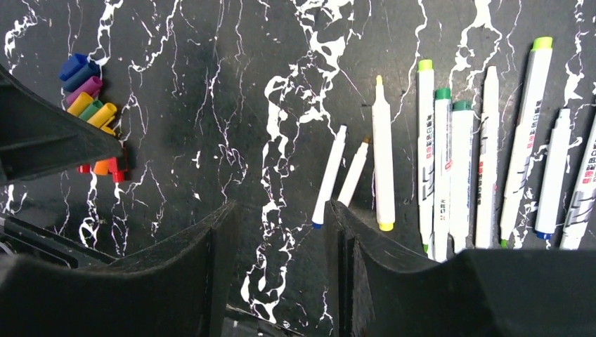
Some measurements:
What's the depth to the spot at column 67, row 100, in cm?
30.2 cm
Tell me the distance from the camera to the spot at column 114, row 184. Report lengths in cm.
31.3 cm
Range to the spot at column 440, row 48, in cm?
20.5 cm
What's the camera-distance offset of the spot at column 107, row 107 beyond the spot at column 549, row 184, in cm?
9.9 cm
The spot at column 516, row 152 or the spot at column 342, row 78: which one is farther away from the camera?
The spot at column 342, row 78
